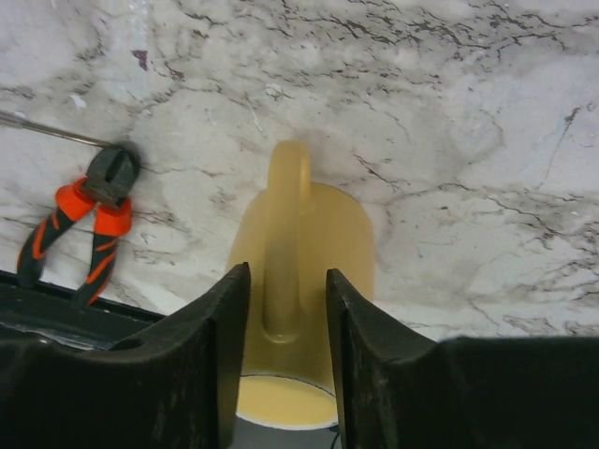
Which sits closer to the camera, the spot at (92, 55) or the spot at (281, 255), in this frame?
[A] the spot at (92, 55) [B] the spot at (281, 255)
B
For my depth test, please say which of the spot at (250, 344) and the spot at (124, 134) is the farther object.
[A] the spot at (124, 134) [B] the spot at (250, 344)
A
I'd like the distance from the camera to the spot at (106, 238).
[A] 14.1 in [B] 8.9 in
B
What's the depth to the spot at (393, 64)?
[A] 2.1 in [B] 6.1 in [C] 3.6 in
B
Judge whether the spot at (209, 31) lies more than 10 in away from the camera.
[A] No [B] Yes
A
